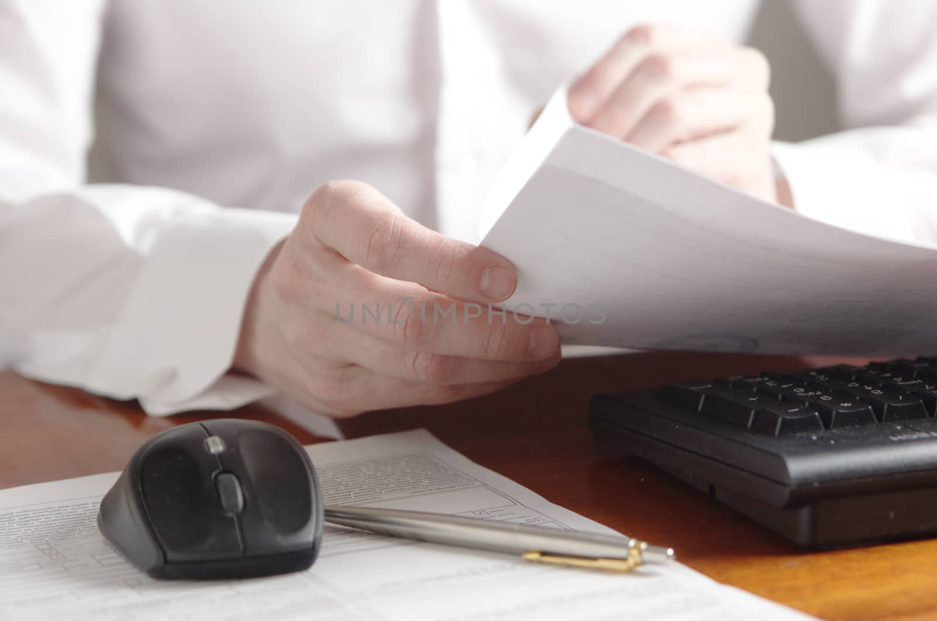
Please, the length of the pen clip? Answer in a sentence.
Answer:
I'd guess 1.5 inches.
Grasp planning: width of the silver pen? Tell me briefly.
Answer:
Around 0.4 inches, I'd say.
Depth estimate for the shirt cuff at (193, 311), please. Answer in a sentence.
Answer:
It's roughly 25.8 inches from the lens.
